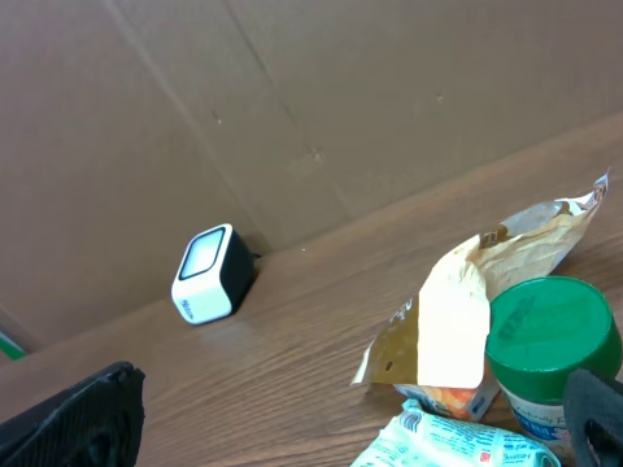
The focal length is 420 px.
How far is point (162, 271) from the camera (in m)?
0.770
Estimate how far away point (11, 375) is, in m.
0.817
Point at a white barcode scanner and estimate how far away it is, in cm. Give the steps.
Location: (213, 280)
Edge pixels: (173, 299), (250, 252)
Span in pixels = √((250 − 173)² + (299 − 252)²) = 90 px
Real span ≈ 12.3 cm
Depth = focal length × real span / span in pixels = 420 × 12.3 / 90 = 57.4 cm
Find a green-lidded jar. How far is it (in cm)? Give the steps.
Location: (553, 336)
Edge pixels: (503, 388), (616, 331)
Span in pixels = √((616 − 503)² + (388 − 331)²) = 127 px
Real span ≈ 5.9 cm
Depth = focal length × real span / span in pixels = 420 × 5.9 / 127 = 19.5 cm
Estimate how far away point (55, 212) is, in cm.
73.1
